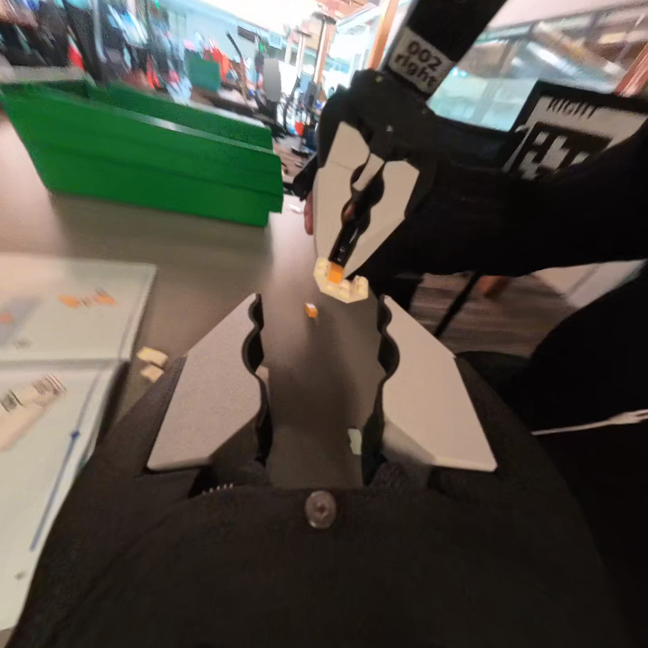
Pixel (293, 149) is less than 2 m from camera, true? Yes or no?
No.
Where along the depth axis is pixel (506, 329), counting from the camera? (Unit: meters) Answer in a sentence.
Measured from the camera, pixel (506, 329) is 2.090 m away.
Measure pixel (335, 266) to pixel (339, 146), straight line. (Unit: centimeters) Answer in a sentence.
Pixel (335, 266) and pixel (339, 146) sit about 8.2 cm from each other.
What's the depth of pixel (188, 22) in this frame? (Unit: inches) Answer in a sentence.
The distance between the lens and pixel (188, 22) is 167.0 in.
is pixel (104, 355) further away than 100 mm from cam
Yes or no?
Yes.
